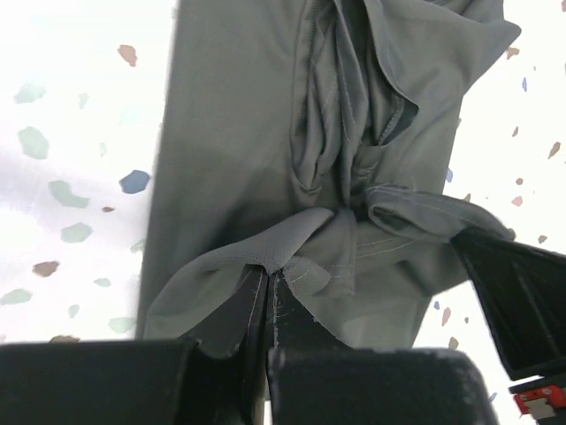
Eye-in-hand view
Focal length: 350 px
Query: How far away from the viewer does point (493, 72) sit?
A. 53.8 cm B. 29.3 cm C. 8.7 cm D. 16.0 cm
Result: B. 29.3 cm
Query: How far away from the viewer does point (398, 72) sit?
A. 23.4 cm B. 3.0 cm C. 11.8 cm D. 5.9 cm
Result: A. 23.4 cm
Query: How far away from the viewer does point (289, 27) sit?
A. 10.2 cm B. 20.8 cm C. 42.2 cm
Result: B. 20.8 cm
Query: How far away from the viewer does point (127, 14) sit?
A. 32.9 cm B. 8.8 cm C. 17.1 cm
Result: C. 17.1 cm
Query: How far away from the viewer does point (275, 27) sit?
A. 20.4 cm B. 32.8 cm
Result: A. 20.4 cm
